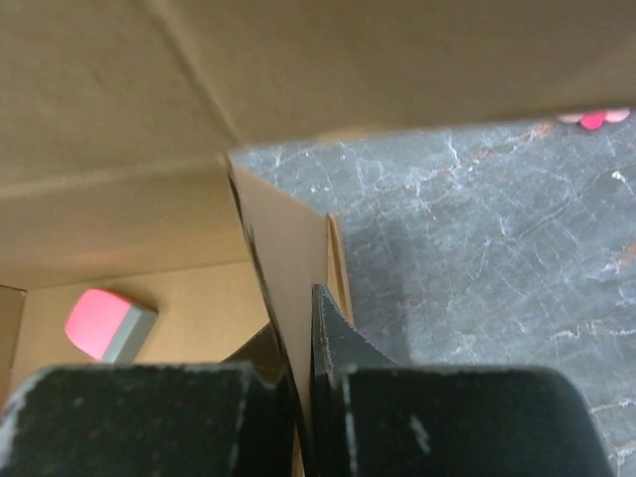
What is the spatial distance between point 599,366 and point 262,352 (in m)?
0.221

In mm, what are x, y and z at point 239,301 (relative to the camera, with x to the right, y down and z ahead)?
(-56, 45, 284)

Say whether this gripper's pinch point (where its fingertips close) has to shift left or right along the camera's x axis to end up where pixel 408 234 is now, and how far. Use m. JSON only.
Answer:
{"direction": "right", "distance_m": 0.066}

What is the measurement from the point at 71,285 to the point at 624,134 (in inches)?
16.32

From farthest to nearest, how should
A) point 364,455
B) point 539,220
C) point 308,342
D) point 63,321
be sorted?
point 63,321
point 539,220
point 308,342
point 364,455

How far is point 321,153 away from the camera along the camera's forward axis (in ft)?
1.015

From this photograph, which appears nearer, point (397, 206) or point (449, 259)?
point (449, 259)

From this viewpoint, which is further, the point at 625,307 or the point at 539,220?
the point at 539,220

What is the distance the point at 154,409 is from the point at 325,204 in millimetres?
267

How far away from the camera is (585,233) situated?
23.9 centimetres

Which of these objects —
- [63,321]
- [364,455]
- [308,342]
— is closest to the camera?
[364,455]

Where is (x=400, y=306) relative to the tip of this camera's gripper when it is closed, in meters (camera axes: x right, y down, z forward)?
(0.058, 0.023, 0.107)

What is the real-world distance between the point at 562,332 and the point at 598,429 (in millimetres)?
52

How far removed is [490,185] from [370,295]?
0.112 meters

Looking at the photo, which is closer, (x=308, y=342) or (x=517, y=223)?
(x=308, y=342)

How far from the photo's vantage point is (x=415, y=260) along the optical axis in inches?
10.34

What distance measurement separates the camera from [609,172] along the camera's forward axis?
247 millimetres

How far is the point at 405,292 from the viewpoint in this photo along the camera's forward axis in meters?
0.258

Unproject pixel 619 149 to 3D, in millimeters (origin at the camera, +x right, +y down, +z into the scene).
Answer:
(197, -58, 249)

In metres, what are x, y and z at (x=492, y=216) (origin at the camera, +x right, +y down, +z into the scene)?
(0.118, -0.016, 0.258)

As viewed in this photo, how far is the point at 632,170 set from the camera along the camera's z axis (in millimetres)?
243

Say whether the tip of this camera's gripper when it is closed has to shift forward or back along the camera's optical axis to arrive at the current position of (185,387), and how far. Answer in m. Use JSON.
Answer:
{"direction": "back", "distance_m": 0.116}

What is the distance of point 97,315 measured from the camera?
0.881 ft

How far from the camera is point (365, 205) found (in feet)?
0.936

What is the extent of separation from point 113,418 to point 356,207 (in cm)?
26.3

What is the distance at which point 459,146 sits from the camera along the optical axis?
280 mm

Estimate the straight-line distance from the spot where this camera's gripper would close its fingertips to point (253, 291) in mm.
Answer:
142
